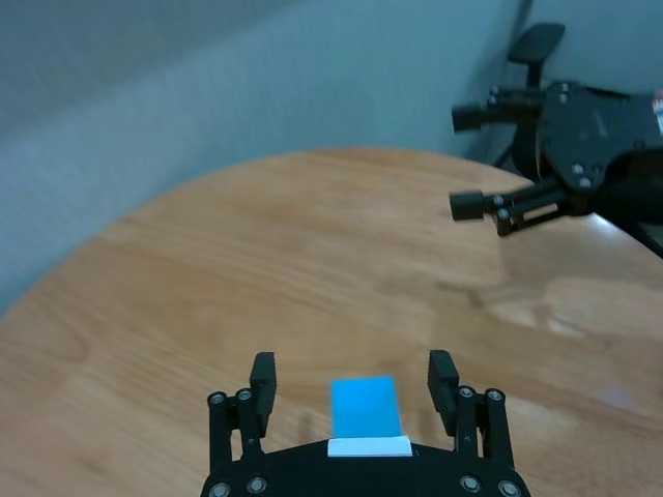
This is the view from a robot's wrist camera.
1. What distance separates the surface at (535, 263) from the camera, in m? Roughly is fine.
Looks like 0.34 meters.
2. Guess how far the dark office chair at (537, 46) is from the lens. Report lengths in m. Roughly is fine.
The depth is 0.96 meters.
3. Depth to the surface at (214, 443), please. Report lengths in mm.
Looks like 130 millimeters.
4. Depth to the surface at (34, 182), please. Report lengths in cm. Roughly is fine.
Roughly 36 centimeters.
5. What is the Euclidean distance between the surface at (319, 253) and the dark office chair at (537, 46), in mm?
Best guess: 917 millimeters.
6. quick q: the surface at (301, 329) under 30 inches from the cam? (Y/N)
Y
